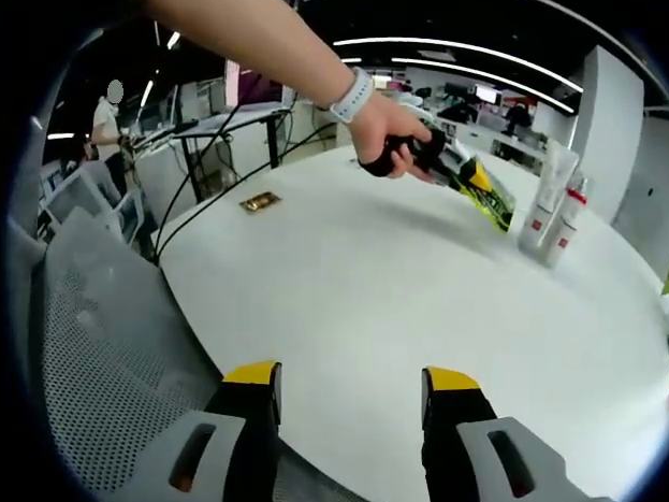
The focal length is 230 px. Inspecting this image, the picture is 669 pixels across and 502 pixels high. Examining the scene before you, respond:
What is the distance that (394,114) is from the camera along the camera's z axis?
21.6 cm

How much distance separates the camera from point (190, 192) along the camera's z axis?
141.7 centimetres

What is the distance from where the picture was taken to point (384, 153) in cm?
23.6

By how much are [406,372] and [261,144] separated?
2075 mm

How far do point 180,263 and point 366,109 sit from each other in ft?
0.97

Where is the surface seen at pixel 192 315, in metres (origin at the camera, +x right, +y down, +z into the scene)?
(-0.150, 0.065, 0.197)

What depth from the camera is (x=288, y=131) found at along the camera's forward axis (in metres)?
3.30

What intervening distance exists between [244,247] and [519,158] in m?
2.75

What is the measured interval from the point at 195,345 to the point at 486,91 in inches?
214.39

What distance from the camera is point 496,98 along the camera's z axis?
2946 mm

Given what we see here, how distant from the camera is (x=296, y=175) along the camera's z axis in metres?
0.46

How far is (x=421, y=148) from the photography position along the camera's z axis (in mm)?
253

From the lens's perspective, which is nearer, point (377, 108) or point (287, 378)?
point (287, 378)

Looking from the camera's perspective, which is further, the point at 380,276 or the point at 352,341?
the point at 380,276

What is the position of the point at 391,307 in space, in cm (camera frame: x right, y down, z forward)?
(5.4, 5.4, 20.6)

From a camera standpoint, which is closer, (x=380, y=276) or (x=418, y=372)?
(x=418, y=372)

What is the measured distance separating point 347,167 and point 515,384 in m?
0.50

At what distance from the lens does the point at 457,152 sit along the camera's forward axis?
23.6 cm

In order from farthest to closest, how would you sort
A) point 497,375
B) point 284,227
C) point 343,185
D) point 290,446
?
point 343,185
point 284,227
point 497,375
point 290,446

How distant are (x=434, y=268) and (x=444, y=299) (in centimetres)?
4.6

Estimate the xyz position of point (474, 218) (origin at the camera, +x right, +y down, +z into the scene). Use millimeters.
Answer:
(238, -59, 335)

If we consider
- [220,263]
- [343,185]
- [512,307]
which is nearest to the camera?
[512,307]

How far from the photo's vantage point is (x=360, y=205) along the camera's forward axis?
354mm
